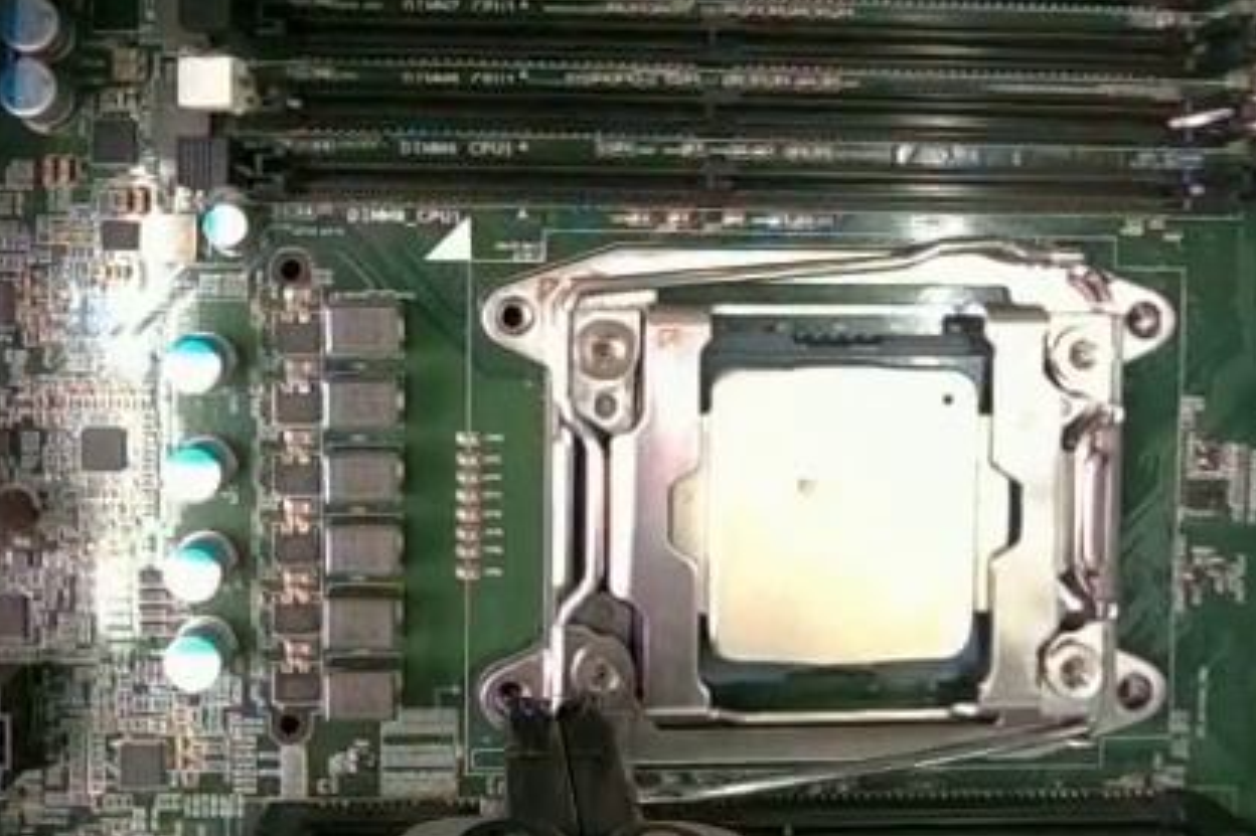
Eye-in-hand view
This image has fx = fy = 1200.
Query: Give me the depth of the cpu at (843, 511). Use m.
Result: About 0.172 m from the camera.
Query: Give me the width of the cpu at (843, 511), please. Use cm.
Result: About 4.1 cm, judging by the image.
